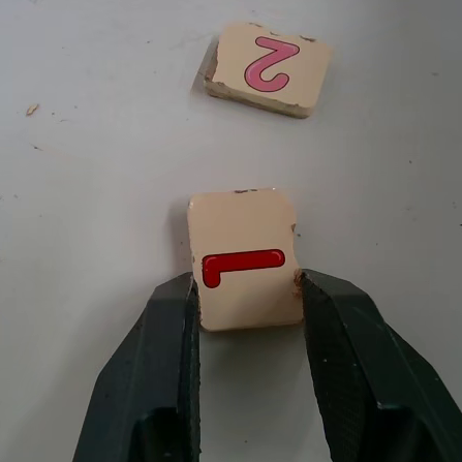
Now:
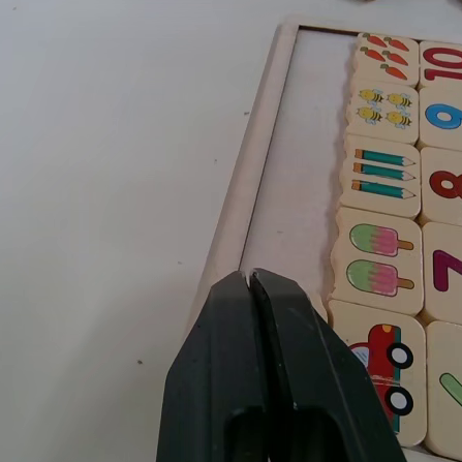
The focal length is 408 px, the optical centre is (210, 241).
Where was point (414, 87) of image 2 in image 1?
out of view
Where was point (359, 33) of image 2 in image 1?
out of view
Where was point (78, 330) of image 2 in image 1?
out of view
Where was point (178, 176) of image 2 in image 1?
out of view
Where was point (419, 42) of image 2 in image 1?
out of view
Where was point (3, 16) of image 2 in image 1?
out of view
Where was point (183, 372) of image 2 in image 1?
on the gripper
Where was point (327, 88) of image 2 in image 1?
out of view
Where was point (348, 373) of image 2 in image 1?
on the gripper
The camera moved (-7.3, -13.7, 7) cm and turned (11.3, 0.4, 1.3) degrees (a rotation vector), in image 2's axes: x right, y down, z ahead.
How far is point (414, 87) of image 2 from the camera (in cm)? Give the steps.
In image 1: out of view, so can't triangulate
Depth ≈ 17.5 cm
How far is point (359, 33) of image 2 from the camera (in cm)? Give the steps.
In image 1: out of view, so can't triangulate
Depth ≈ 19.9 cm
